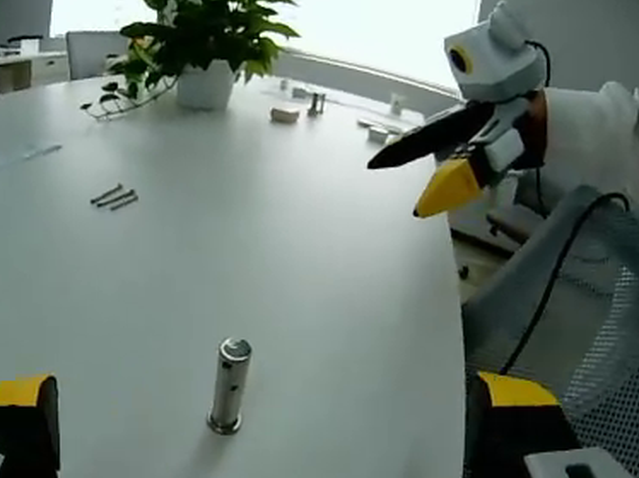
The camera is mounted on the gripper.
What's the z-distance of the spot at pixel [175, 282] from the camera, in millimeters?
Approx. 259 millimeters
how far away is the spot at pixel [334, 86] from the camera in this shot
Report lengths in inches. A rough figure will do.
Approx. 88 inches
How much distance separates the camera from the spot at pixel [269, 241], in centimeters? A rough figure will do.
Approx. 34 centimeters
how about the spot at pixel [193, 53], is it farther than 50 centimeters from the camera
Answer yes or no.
Yes
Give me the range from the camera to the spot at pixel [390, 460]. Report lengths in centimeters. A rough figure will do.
Approx. 17 centimeters
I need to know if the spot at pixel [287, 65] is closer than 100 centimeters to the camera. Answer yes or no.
No
